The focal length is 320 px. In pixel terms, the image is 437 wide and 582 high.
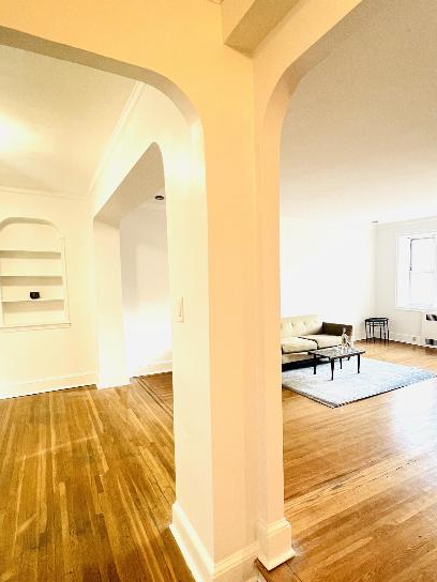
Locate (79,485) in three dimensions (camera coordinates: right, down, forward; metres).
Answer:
(-0.99, 1.41, 2.32)

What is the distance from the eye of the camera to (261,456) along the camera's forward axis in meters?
1.44

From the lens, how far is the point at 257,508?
148cm

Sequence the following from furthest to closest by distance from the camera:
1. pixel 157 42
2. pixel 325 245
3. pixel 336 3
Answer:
pixel 325 245 → pixel 157 42 → pixel 336 3

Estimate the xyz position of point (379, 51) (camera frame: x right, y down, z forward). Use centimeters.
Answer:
(86, -125, 170)

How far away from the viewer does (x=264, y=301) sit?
141 cm

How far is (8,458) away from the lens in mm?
2766

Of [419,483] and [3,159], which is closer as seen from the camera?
[419,483]

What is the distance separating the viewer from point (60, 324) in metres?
4.60

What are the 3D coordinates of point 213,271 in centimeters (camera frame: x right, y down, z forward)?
(-1, -8, 136)

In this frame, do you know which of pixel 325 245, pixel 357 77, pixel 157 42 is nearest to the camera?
pixel 157 42

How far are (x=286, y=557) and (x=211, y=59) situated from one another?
7.39 ft

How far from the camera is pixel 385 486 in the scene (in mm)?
1985

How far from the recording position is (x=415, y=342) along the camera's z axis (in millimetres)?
6437

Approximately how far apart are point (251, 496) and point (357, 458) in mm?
1311

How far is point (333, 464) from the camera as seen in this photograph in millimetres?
2273

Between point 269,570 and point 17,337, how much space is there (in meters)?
4.16

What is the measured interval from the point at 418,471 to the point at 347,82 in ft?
8.65

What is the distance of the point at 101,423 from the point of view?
11.0ft

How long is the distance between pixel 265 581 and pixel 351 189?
435 centimetres

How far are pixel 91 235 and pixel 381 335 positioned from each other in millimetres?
6242

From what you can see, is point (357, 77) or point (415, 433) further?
point (415, 433)

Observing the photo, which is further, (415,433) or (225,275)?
(415,433)
